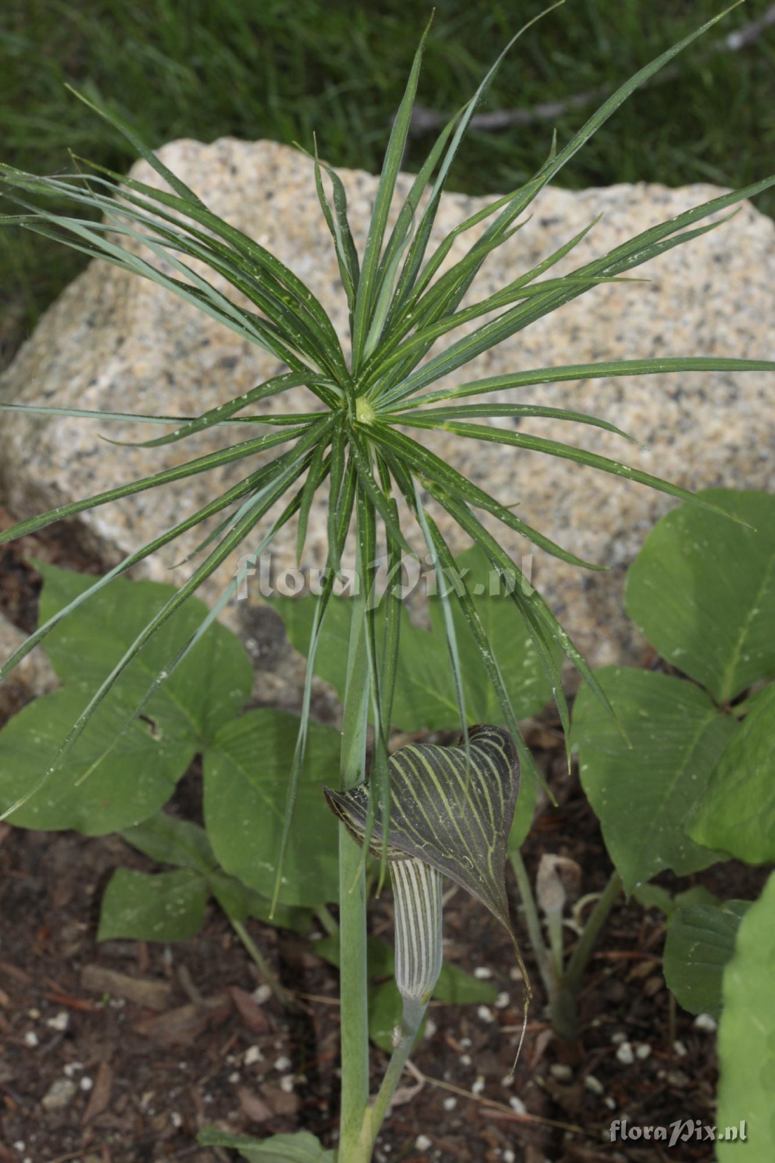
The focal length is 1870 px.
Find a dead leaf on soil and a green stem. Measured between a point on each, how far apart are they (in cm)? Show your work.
Dead leaf on soil: pixel (185, 1021), depth ≈ 108.5 cm
Green stem: pixel (579, 963), depth ≈ 104.3 cm
Difference across the image ≈ 22.9 cm
Depth difference = 108.5 - 104.3 = 4.2 cm
Straight-line distance = √(difference across the image² + depth difference²) = √(22.9² + 4.2²) = 23.3 cm
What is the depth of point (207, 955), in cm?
112.5
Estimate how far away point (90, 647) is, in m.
1.03
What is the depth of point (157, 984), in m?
1.11
